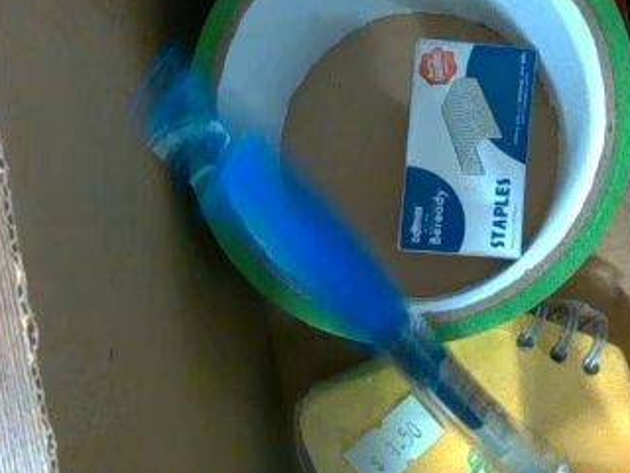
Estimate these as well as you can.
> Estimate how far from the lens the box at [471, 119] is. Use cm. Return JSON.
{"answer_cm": 15.8}
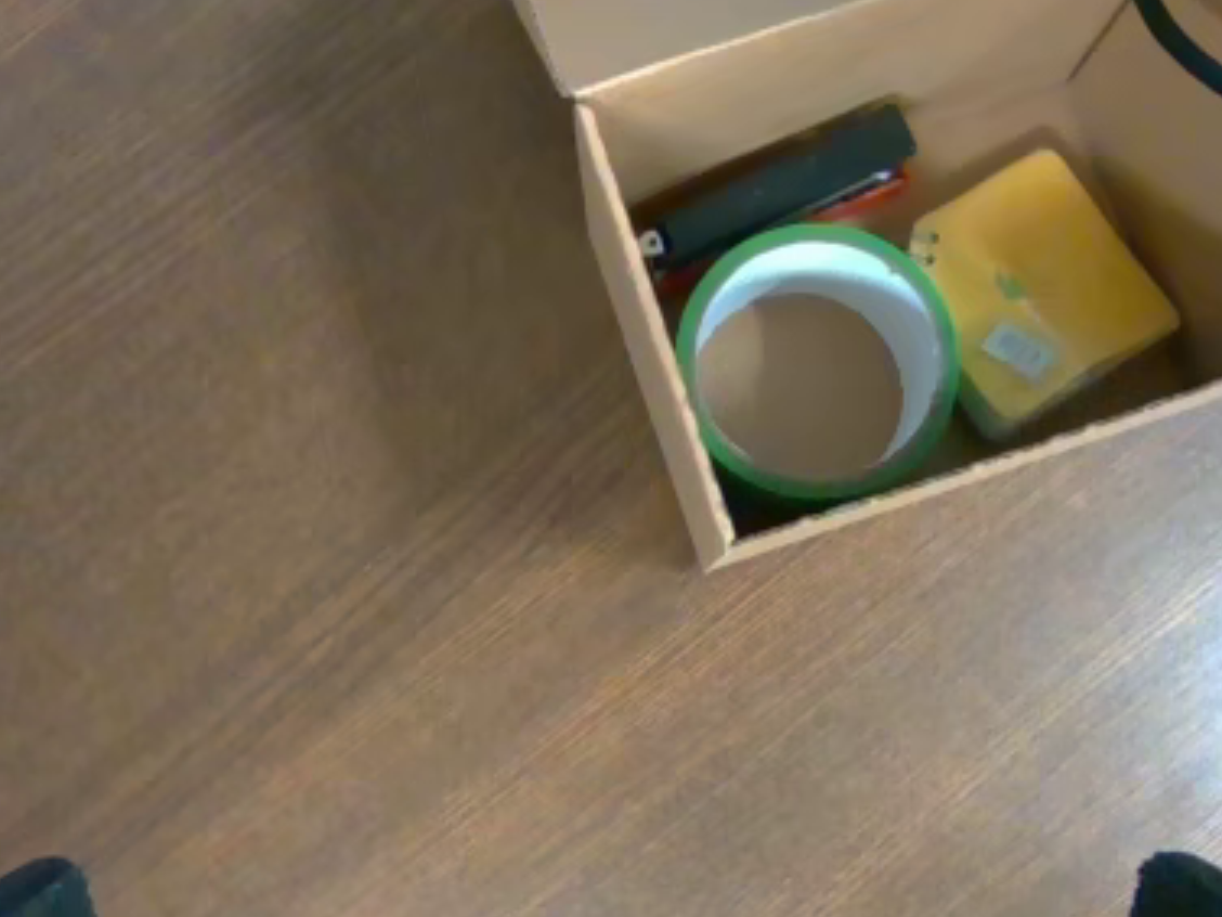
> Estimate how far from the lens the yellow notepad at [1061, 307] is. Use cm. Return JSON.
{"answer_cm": 36.2}
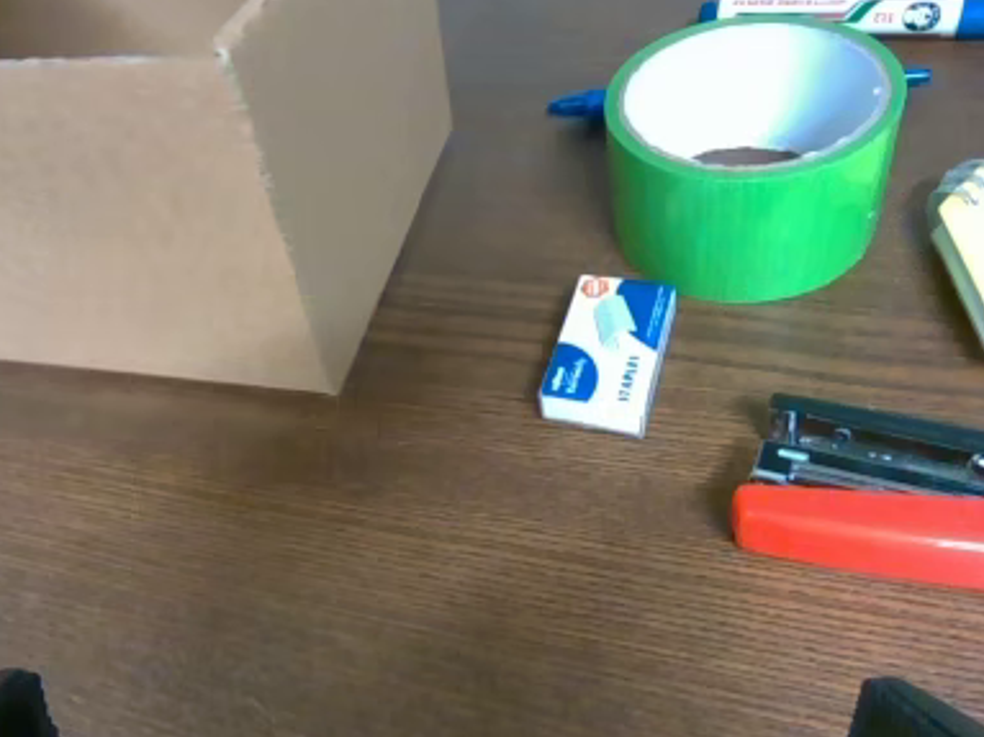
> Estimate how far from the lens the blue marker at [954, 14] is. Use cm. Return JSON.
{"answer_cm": 32.5}
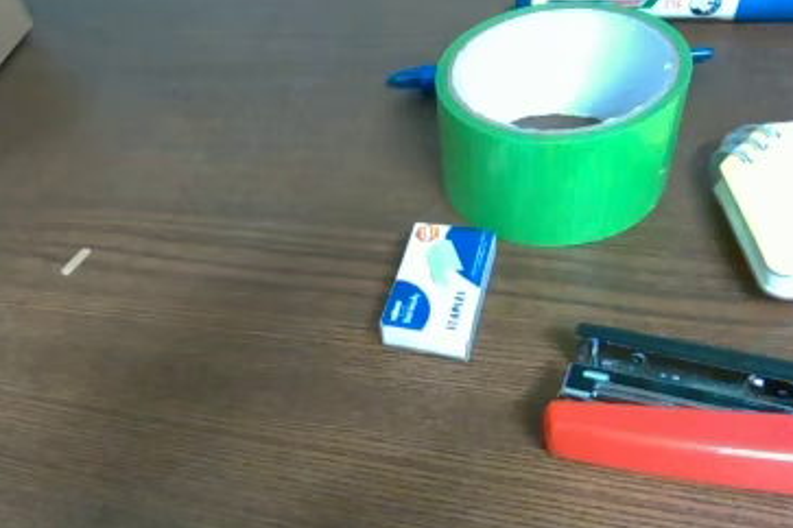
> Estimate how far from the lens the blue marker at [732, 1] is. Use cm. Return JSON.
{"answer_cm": 32.5}
